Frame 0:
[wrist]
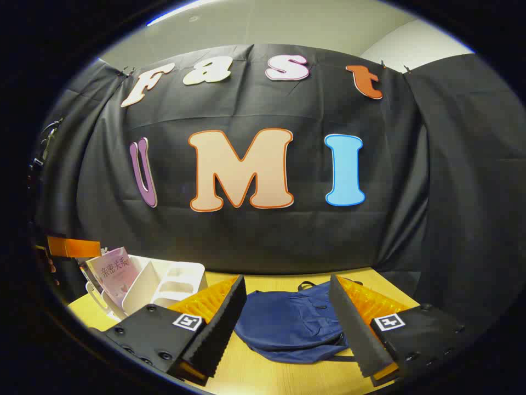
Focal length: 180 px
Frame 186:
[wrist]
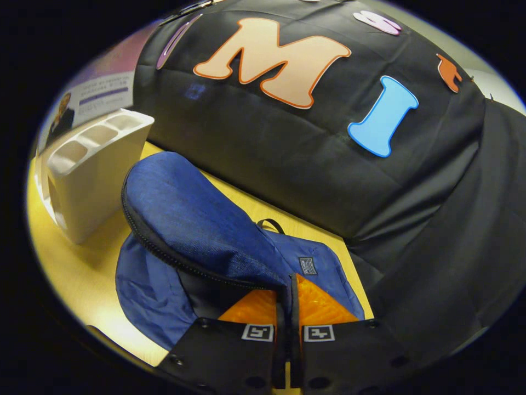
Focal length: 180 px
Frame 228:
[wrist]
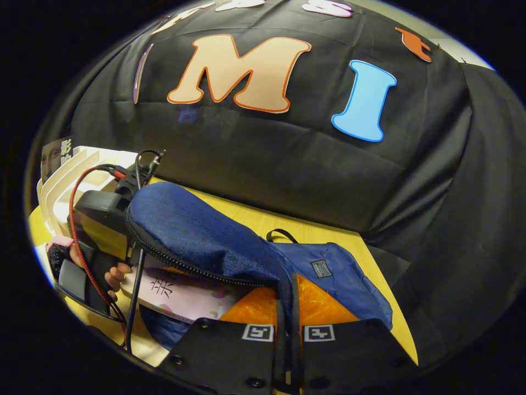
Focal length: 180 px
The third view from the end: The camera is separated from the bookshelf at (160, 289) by 0.263 m.
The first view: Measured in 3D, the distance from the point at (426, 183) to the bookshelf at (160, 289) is 1.061 m.
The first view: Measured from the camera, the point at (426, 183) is 0.562 m away.
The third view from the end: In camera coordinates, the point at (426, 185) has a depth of 0.564 m.
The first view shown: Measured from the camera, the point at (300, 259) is 0.617 m away.
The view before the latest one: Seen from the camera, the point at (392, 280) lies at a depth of 0.571 m.
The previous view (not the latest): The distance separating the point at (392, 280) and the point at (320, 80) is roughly 0.945 m.
